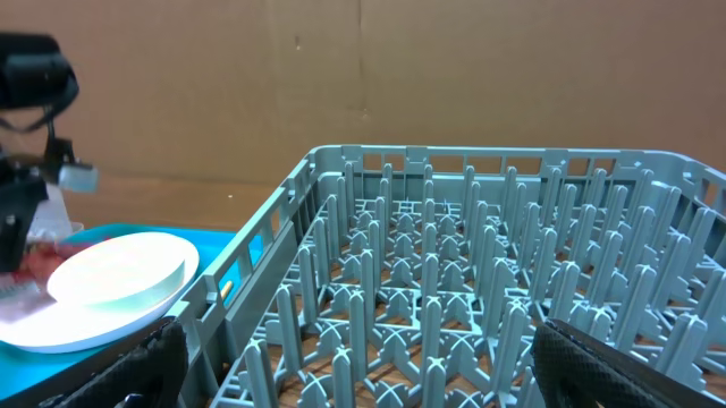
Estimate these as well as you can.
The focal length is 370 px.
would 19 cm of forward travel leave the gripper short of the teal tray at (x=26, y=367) no
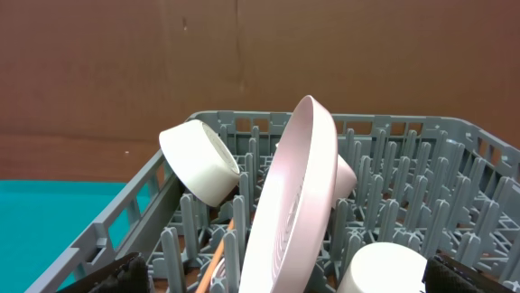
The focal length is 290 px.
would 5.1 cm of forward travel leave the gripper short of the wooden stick yes
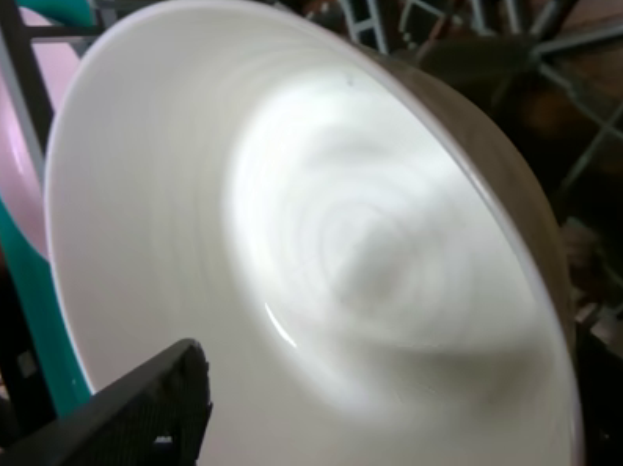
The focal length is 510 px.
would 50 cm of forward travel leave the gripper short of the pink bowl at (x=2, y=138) no
